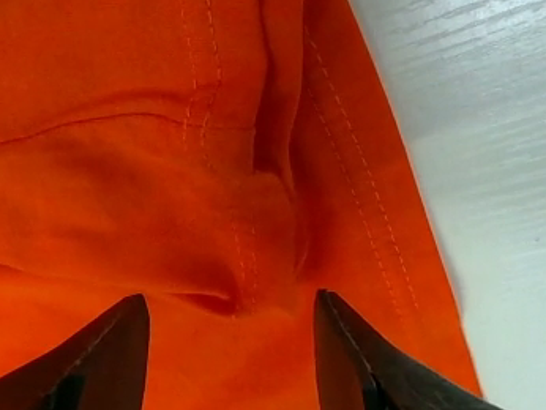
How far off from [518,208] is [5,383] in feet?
0.468

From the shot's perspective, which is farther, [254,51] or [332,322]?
[254,51]

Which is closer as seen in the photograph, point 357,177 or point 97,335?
point 97,335

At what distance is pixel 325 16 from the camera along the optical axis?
0.146 m

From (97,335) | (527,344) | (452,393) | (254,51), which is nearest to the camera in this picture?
(452,393)

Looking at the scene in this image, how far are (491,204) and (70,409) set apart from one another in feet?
0.436

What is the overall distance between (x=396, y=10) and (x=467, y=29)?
0.017 meters

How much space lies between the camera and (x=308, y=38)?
149 millimetres

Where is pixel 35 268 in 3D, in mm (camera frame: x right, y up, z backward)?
(-71, -19, -183)

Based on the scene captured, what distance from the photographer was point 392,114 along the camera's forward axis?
16.2 cm

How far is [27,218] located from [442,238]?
120mm

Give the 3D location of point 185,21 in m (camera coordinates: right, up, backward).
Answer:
(-0.020, 0.042, -0.144)

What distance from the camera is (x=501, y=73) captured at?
0.155 m

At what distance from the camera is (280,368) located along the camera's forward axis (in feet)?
0.740

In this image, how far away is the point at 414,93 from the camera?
160 millimetres

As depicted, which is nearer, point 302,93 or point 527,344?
point 302,93

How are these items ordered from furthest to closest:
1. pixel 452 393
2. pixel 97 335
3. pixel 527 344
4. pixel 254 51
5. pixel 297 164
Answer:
pixel 527 344 → pixel 297 164 → pixel 254 51 → pixel 97 335 → pixel 452 393

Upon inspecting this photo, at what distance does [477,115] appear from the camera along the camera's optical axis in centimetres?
16.2

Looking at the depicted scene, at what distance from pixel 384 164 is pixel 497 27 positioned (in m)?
0.044

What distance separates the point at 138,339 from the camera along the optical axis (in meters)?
0.133

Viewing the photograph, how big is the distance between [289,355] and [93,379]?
13.2 centimetres

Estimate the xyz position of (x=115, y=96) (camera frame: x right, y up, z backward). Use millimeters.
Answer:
(-40, 27, -157)

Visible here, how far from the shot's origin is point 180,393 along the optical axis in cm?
23.9
